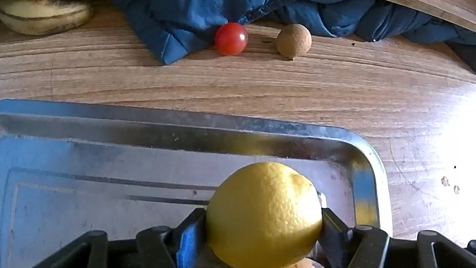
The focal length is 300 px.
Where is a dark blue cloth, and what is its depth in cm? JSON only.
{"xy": [175, 9], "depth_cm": 19.0}
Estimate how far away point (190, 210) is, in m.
0.17
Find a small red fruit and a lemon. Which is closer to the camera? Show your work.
Small red fruit: at (231, 37), depth ≈ 20.3 cm
Lemon: at (264, 215), depth ≈ 11.9 cm
Comparison: 11.9 < 20.3
Answer: lemon
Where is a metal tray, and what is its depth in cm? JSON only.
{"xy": [43, 173], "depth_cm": 15.0}
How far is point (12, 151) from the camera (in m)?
0.15
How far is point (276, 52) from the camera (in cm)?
23.0
